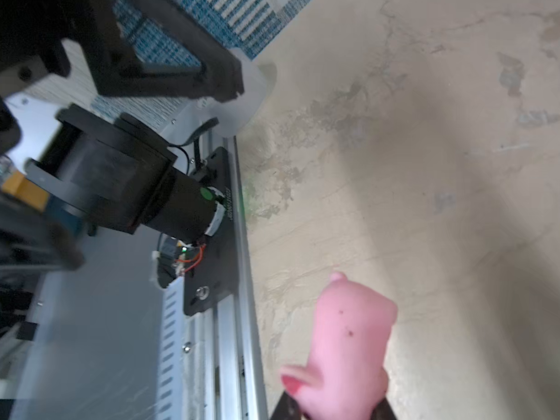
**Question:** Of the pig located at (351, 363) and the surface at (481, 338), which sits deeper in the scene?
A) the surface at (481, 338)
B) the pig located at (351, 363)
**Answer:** A

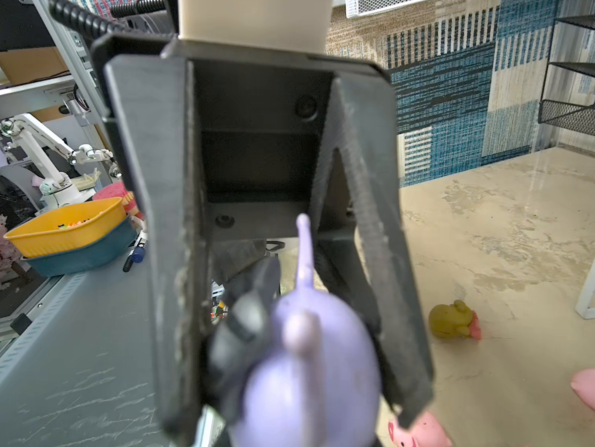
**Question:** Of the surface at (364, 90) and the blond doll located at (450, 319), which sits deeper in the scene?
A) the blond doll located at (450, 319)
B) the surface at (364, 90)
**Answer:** A

